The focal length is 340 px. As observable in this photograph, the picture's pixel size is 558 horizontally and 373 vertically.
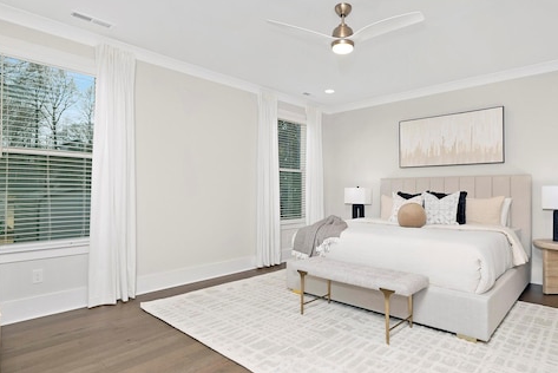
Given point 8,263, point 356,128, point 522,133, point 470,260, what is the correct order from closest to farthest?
point 470,260 → point 8,263 → point 522,133 → point 356,128

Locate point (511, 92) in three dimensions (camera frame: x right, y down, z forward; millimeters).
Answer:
(2981, -1200, 4119)

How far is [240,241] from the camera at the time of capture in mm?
4978

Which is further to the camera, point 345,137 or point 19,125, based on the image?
point 345,137

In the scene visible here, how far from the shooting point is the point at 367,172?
571 centimetres

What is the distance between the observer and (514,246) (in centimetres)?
311

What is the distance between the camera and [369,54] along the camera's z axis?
3.83m

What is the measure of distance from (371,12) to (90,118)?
2.93 meters

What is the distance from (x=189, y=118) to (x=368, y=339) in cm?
333

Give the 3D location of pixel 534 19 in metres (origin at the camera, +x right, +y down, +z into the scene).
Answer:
(2.28, -1.48, 2.86)

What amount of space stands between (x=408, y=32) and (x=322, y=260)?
236 cm

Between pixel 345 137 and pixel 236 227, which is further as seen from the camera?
pixel 345 137

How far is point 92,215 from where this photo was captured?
361 centimetres

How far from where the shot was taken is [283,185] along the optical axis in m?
5.71

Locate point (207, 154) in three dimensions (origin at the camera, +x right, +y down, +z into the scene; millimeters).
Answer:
(-915, -415, 4635)

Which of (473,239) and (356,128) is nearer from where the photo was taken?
(473,239)

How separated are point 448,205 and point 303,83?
2.60m

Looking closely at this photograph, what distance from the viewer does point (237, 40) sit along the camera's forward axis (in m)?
3.66

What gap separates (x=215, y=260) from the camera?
185 inches

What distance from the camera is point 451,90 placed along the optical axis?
15.2ft

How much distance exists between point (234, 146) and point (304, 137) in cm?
154

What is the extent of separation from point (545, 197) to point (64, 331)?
4.87 meters

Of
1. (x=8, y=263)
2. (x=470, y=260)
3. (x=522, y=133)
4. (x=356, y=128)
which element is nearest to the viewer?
(x=470, y=260)
